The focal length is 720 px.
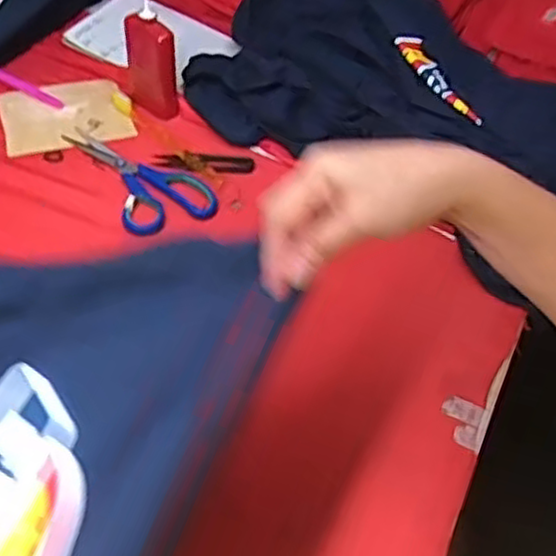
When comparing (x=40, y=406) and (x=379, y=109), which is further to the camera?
(x=379, y=109)

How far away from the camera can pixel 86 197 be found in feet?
2.275

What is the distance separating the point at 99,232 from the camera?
661mm

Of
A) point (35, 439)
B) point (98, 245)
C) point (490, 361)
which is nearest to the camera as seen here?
point (35, 439)

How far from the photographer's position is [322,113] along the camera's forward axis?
715mm

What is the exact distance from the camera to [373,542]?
49.5 centimetres

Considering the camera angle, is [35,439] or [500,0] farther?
[500,0]

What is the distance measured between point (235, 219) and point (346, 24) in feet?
0.790

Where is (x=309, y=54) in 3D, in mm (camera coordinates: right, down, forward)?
(33, -231, 743)

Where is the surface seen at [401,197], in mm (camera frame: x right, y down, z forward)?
(68, -44, 391)

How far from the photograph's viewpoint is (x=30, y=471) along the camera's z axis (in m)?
0.376

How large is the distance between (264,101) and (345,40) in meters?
0.105

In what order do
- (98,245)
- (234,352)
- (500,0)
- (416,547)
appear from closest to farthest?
1. (234,352)
2. (416,547)
3. (98,245)
4. (500,0)

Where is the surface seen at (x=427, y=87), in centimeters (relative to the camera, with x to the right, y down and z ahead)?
(15.2, -19.4, 72.4)

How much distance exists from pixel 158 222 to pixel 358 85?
24.4 cm

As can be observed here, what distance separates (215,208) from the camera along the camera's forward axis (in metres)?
0.689

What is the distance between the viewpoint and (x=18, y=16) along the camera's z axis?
84.4 cm

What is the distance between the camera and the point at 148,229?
25.91 inches

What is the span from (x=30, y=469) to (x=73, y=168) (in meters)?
0.404

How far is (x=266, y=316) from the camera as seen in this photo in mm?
430

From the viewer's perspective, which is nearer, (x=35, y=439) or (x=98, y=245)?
(x=35, y=439)

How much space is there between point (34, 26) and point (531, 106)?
0.582m

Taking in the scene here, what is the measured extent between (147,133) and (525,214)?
463mm
